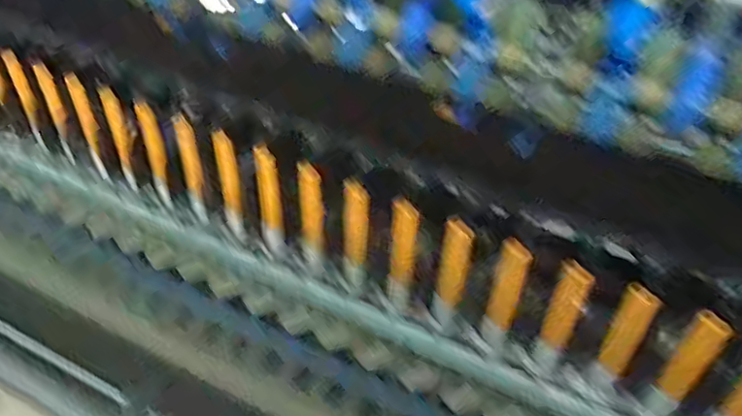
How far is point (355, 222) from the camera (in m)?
0.801
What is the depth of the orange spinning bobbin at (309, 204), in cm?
84.3
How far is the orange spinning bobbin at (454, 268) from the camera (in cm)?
76.6
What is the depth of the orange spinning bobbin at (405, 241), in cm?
79.6
